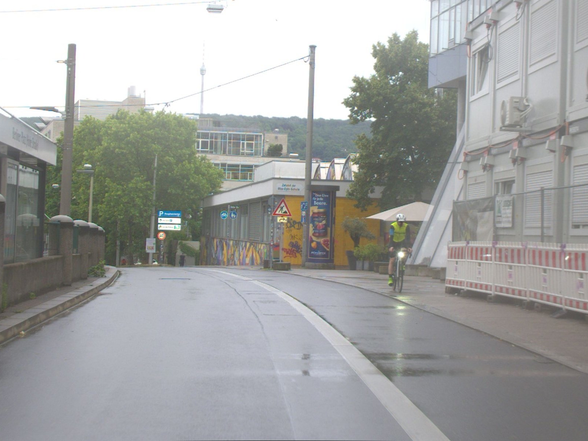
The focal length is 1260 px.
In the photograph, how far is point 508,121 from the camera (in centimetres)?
2469

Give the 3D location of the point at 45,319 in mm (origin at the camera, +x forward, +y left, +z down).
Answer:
(16806, 3325, 1318)

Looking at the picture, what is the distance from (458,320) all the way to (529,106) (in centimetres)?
487

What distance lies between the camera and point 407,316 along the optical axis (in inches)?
760

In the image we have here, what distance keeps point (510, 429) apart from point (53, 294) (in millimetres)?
13596

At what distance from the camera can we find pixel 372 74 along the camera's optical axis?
202ft

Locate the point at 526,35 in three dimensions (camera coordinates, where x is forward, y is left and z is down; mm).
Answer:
(23276, -4291, -3385)

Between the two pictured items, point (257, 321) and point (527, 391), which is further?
point (257, 321)

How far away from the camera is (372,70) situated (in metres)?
61.5

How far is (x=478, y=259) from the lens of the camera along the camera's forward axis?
25.5 metres

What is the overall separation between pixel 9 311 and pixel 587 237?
8.57m

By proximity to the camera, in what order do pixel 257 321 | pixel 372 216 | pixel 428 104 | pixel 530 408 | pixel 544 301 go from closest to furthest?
pixel 530 408, pixel 257 321, pixel 544 301, pixel 372 216, pixel 428 104

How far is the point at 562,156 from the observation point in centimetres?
2066

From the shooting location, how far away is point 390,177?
6302 cm

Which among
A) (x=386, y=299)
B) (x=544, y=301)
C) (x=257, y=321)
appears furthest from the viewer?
(x=386, y=299)

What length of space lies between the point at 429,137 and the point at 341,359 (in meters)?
48.9

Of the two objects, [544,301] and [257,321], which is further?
[544,301]

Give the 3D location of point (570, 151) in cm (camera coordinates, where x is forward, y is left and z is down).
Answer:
(2006, -439, -109)

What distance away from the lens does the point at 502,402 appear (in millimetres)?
10065

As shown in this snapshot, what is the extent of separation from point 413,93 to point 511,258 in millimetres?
38631

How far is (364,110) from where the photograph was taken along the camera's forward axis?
205ft

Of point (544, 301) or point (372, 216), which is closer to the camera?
point (544, 301)

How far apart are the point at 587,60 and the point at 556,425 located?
11.5 metres
